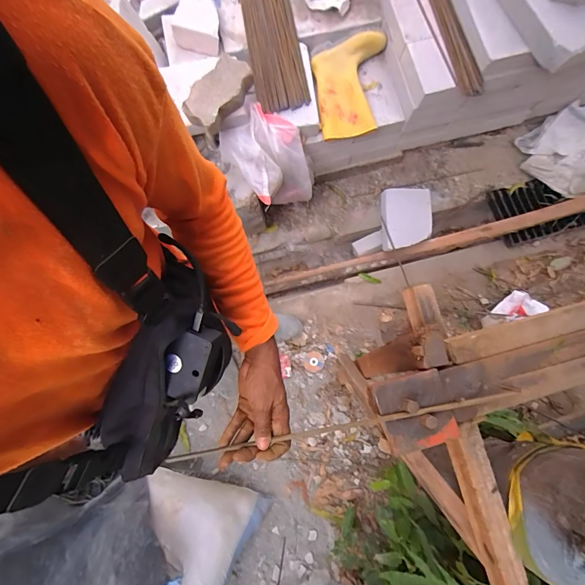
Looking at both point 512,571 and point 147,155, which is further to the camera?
point 512,571

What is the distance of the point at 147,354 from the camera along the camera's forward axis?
357mm

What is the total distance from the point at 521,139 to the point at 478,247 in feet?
1.680

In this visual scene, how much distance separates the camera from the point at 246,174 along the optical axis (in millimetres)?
1231

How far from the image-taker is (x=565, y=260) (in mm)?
1523

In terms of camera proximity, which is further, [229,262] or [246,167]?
[246,167]

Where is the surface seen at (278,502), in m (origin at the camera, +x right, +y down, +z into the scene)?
(-0.053, 0.764, 1.289)

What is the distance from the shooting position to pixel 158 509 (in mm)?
1031

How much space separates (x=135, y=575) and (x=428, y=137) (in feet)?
5.700

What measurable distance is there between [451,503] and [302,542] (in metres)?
0.797

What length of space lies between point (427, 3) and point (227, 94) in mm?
820

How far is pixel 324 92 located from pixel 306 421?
122.0 cm

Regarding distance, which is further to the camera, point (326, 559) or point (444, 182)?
point (444, 182)

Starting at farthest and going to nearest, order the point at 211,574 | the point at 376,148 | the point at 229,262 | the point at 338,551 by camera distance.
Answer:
1. the point at 376,148
2. the point at 338,551
3. the point at 211,574
4. the point at 229,262

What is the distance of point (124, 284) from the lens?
0.899 feet

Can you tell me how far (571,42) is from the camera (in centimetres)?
110.6

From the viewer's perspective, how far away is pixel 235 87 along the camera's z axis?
1.046m

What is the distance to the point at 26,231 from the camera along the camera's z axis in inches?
7.51

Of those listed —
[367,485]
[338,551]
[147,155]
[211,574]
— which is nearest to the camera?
[147,155]

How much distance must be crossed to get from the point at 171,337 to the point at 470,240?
4.985ft

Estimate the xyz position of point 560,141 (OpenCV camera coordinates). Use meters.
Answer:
(1.140, -0.642, 1.505)

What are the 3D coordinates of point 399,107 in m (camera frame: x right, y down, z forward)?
(0.384, -0.667, 1.274)

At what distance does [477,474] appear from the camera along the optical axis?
553 mm
